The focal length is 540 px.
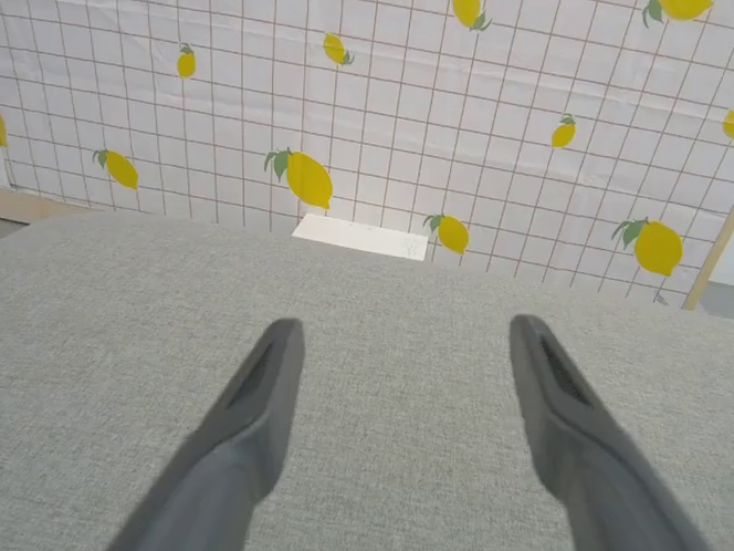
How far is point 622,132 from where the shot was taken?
799 millimetres

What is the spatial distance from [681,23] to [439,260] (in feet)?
1.611

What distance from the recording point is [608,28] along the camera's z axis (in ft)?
2.420

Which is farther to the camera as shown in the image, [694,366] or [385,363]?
[694,366]

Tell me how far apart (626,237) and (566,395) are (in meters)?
0.890

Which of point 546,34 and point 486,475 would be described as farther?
point 546,34

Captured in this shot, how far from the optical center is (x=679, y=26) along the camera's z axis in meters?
0.720

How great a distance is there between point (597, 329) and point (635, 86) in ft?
1.853

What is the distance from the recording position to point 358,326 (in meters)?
0.319

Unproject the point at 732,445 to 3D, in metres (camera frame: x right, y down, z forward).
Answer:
(0.186, 0.087, 0.262)

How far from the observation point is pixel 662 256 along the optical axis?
88.0 cm

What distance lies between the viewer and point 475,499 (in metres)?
0.219

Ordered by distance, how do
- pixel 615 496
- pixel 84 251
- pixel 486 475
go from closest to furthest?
1. pixel 615 496
2. pixel 486 475
3. pixel 84 251

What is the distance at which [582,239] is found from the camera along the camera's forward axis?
0.893 meters

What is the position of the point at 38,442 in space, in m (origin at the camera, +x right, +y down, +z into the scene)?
(-0.141, 0.071, 0.230)

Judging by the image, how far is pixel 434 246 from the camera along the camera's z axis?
0.945m

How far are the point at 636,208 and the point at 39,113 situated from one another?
3.355 feet

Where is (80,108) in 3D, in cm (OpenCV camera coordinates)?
(-48.9, -28.4, 93.8)

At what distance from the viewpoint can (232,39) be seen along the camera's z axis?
83.4cm

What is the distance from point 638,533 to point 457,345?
0.825 ft

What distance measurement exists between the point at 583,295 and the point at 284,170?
63.9cm

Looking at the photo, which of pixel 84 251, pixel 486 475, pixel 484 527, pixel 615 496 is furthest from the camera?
pixel 84 251

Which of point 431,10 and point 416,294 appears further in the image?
point 431,10
